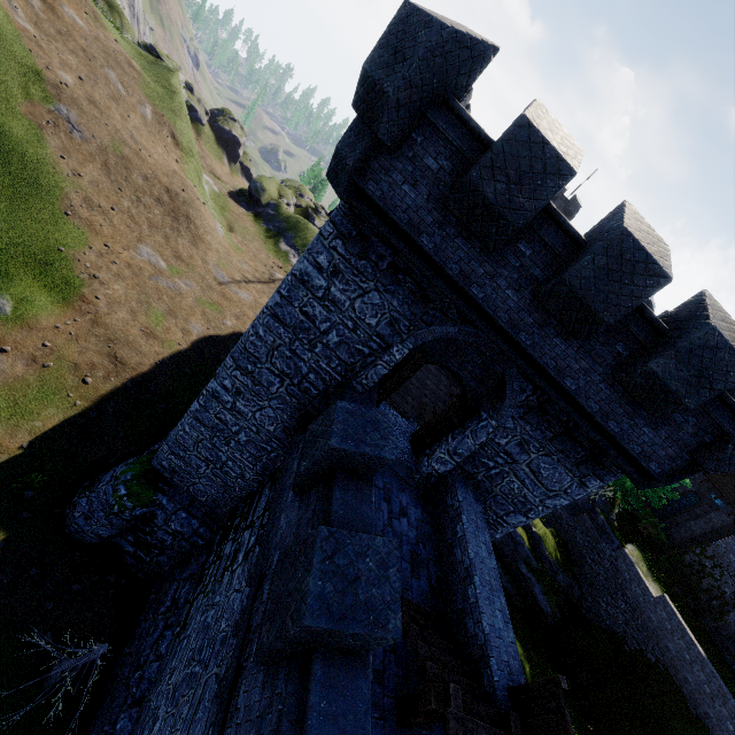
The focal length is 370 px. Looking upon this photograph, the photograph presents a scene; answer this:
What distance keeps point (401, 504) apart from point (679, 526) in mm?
32466

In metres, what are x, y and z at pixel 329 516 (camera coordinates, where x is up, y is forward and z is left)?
(-2.72, 6.73, 0.70)

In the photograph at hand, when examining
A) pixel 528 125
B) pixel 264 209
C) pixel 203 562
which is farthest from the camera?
pixel 264 209

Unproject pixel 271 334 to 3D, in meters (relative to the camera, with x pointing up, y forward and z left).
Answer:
(0.89, 9.98, 2.61)

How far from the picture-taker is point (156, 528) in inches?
527

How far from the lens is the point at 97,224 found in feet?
72.4

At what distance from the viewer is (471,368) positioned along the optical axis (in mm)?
10328

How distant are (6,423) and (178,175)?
2284cm

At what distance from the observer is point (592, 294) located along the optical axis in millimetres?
6844

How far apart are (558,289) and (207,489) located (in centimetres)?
1298

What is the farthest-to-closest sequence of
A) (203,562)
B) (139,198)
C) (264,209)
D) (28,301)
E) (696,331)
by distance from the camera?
1. (264,209)
2. (139,198)
3. (28,301)
4. (203,562)
5. (696,331)

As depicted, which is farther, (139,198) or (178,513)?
(139,198)

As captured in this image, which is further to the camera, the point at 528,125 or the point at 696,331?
the point at 696,331

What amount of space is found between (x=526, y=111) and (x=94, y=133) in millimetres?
29945

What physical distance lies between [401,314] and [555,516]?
93.1 feet

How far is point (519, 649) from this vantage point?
23094mm

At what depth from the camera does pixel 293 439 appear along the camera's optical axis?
10711 mm

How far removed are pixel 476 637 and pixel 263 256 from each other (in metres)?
35.1

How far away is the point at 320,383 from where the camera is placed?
10.3m

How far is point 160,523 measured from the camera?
13320mm

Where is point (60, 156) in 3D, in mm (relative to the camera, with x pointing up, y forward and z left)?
(12526, 21844, 18260)

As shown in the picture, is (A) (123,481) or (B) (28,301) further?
(B) (28,301)

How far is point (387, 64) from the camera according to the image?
634 cm
